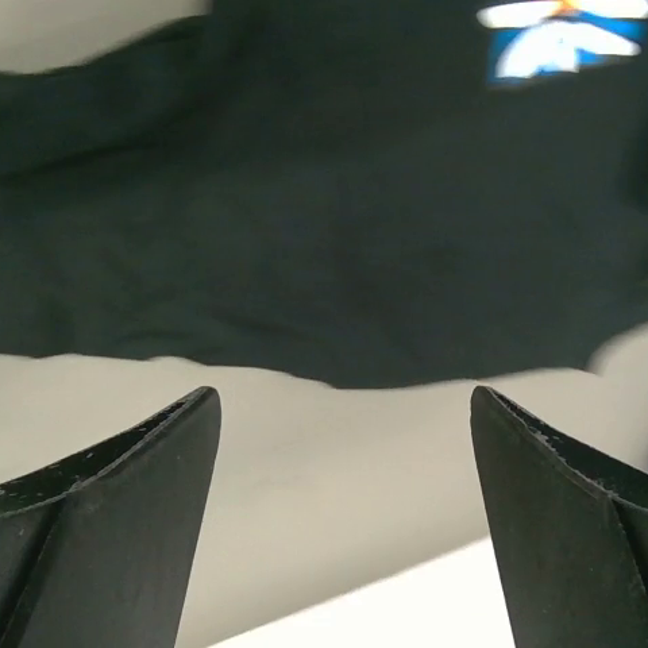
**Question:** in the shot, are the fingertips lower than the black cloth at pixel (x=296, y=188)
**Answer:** yes

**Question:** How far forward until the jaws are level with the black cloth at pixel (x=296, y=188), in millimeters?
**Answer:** around 132 mm

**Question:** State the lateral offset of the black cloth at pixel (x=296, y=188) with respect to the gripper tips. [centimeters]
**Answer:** 2.5 cm left

